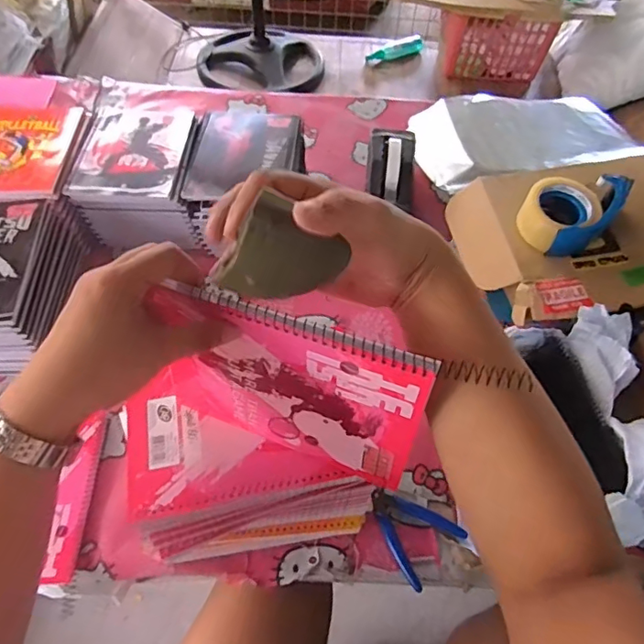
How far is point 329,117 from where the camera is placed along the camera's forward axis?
1.04 metres

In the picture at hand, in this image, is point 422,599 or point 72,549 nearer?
point 72,549

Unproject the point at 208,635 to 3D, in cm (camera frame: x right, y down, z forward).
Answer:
(-12.2, 34.0, 57.8)

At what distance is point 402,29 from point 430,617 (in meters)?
1.85

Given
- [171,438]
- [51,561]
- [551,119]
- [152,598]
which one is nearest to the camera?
[171,438]

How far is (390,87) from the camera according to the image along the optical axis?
5.726ft

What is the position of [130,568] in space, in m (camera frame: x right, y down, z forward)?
(-0.205, 0.265, 0.578)

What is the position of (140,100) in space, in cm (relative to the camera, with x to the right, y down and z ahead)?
(-35.1, -43.2, 106.1)

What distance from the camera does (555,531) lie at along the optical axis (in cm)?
29.5

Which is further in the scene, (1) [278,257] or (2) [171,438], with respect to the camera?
(2) [171,438]

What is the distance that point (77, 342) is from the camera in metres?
0.30

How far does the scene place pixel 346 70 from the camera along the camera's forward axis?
1758 mm

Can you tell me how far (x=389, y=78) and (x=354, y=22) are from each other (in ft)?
0.93

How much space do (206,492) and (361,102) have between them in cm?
87.9

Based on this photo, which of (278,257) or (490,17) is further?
(490,17)

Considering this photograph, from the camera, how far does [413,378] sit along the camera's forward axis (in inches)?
12.68

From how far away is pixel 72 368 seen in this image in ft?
0.99

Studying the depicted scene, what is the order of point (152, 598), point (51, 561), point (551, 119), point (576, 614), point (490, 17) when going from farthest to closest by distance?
point (490, 17), point (152, 598), point (551, 119), point (51, 561), point (576, 614)

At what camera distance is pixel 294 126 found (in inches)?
33.00

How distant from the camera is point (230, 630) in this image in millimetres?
581

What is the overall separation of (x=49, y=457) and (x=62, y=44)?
1.48 metres

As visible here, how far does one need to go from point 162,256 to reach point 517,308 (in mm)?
541

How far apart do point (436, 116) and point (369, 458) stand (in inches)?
30.88
